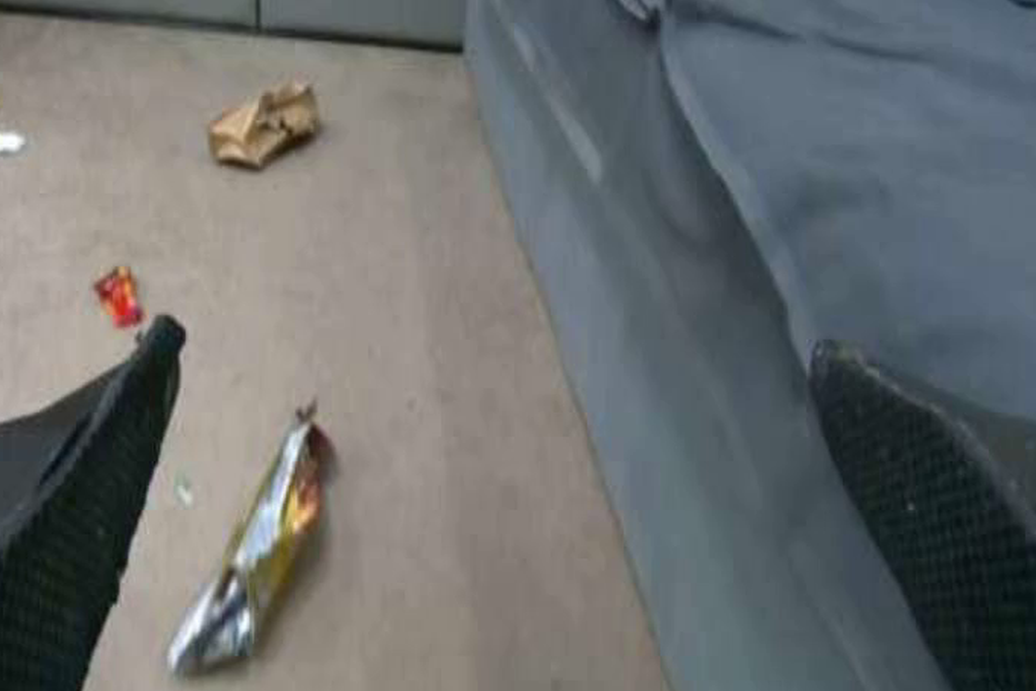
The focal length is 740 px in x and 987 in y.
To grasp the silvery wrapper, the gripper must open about 4.7 centimeters.
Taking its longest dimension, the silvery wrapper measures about 19.3 centimeters.
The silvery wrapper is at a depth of 51.8 centimeters.
